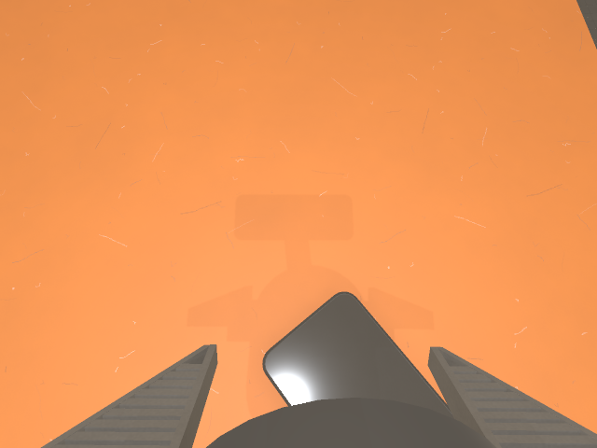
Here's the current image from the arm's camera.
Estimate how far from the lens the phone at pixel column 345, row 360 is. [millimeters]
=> approx. 215 millimeters
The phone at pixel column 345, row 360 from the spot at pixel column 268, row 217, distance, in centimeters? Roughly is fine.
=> approx. 11 centimeters
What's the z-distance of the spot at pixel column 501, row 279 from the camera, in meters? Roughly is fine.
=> approx. 0.24 meters
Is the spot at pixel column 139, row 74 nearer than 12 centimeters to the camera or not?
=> no
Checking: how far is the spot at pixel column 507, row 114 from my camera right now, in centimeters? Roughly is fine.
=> approx. 28 centimeters
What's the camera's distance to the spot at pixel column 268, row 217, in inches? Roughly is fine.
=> approx. 10 inches
